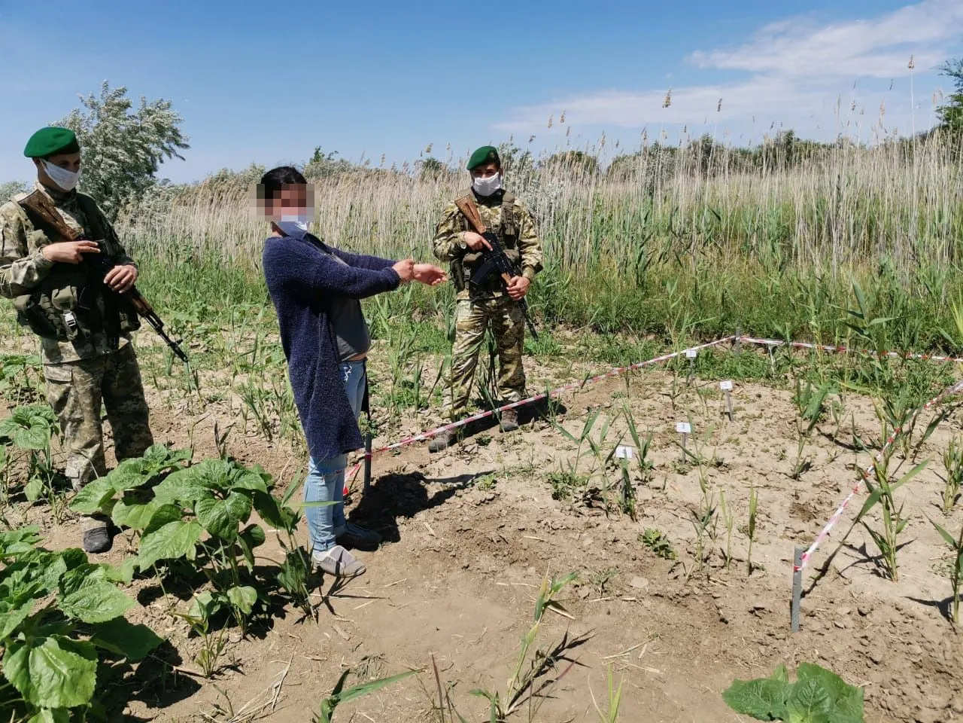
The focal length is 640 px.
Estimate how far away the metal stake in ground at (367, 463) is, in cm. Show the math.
Endpoints: (369, 433), (366, 494)
Physical size ~ 33.4 cm
Size in the image = sqrt((369 - 366)**2 + (494 - 433)**2) = 61 px
Distance = focal length * physical size / size in the image = 640 * 33.4 / 61 = 350.4 cm
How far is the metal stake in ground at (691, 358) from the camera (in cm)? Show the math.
Endpoints: (692, 348), (686, 387)
Physical size ~ 27.1 cm
Size in the image = sqrt((692 - 686)**2 + (387 - 348)**2) = 39 px
Distance = focal length * physical size / size in the image = 640 * 27.1 / 39 = 444.7 cm
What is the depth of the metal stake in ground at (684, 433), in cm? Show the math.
Endpoints: (678, 421), (685, 460)
Physical size ~ 19.9 cm
Size in the image = sqrt((685 - 678)**2 + (460 - 421)**2) = 40 px
Distance = focal length * physical size / size in the image = 640 * 19.9 / 40 = 318.4 cm
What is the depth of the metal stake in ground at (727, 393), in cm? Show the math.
Endpoints: (730, 380), (730, 421)
Physical size ~ 24.7 cm
Size in the image = 421 - 380 = 41 px
Distance = focal length * physical size / size in the image = 640 * 24.7 / 41 = 385.6 cm
